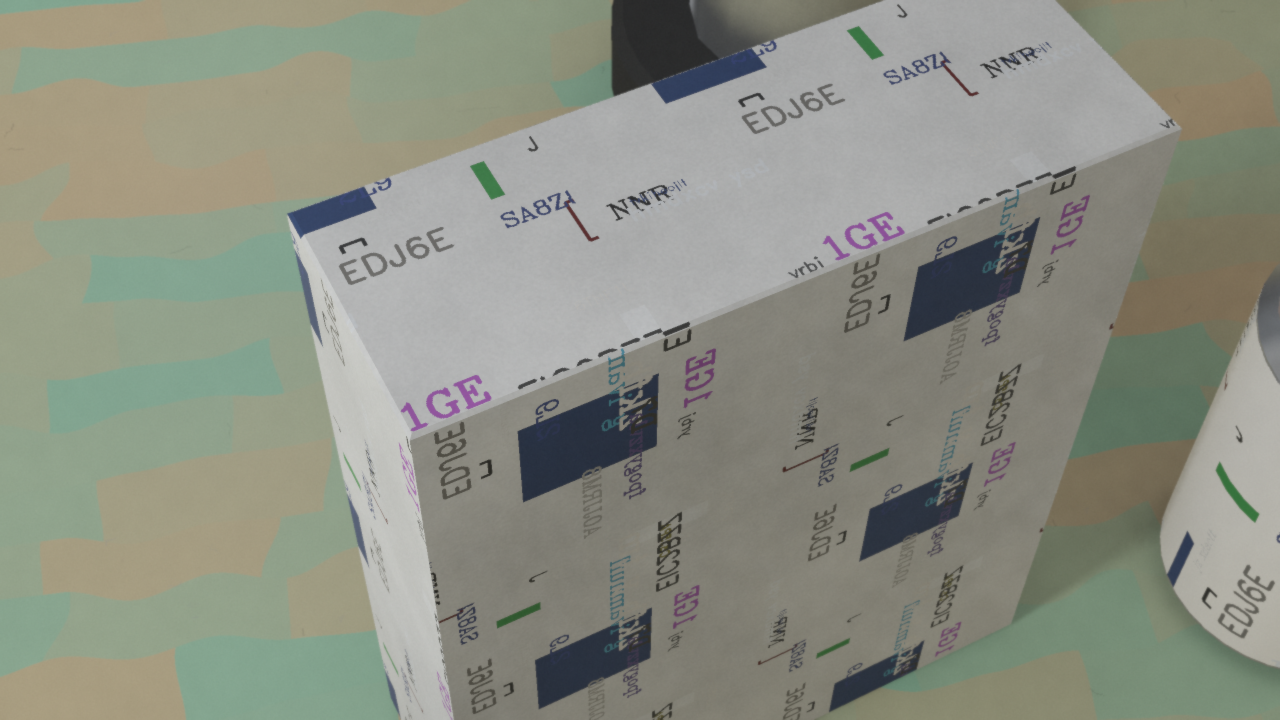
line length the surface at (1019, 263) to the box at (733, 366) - 67 mm
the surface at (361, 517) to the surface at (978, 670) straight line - 192 mm
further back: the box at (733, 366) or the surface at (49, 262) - The surface at (49, 262)
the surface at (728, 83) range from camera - 363 mm
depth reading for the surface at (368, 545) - 416 mm
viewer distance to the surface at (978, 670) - 505 mm
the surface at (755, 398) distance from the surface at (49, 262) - 326 mm
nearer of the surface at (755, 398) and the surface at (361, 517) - The surface at (755, 398)
